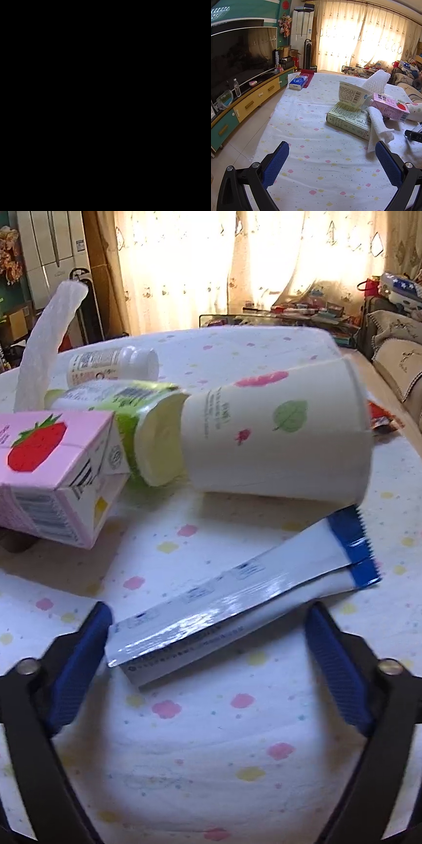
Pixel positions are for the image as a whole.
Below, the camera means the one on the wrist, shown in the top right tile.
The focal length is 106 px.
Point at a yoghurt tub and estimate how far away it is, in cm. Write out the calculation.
Pixel: (352, 94)
Edge pixels: (350, 106), (357, 85)
Span in pixels = sqrt((357 - 350)^2 + (106 - 85)^2) = 22 px
Real span: about 5.2 cm
Distance from the camera = focal length * real span / span in pixels = 106 * 5.2 / 22 = 25.1 cm
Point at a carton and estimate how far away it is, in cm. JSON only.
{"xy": [390, 107], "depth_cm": 25.0}
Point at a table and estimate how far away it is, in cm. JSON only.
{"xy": [314, 172], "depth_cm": 16.4}
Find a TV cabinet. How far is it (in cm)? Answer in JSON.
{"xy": [242, 107], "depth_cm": 96.6}
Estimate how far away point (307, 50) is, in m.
2.026
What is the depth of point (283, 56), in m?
1.649
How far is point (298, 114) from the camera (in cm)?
27.9
